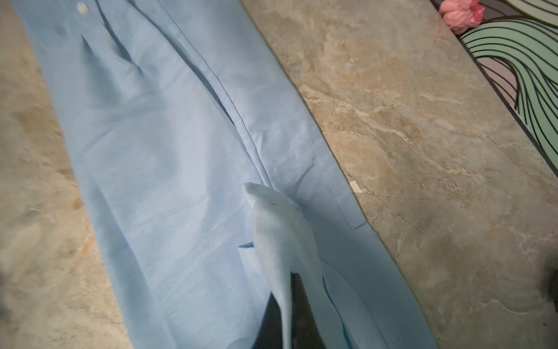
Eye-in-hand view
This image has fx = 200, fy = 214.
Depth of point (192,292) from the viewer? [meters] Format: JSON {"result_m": 0.192}
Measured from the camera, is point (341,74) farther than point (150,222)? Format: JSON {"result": true}
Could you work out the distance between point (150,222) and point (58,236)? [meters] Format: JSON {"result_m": 0.096}
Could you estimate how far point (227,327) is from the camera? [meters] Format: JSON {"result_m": 0.189}
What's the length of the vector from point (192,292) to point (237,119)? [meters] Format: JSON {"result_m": 0.183}
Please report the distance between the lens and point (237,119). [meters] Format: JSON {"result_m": 0.245}
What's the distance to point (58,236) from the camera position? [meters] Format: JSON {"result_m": 0.205}
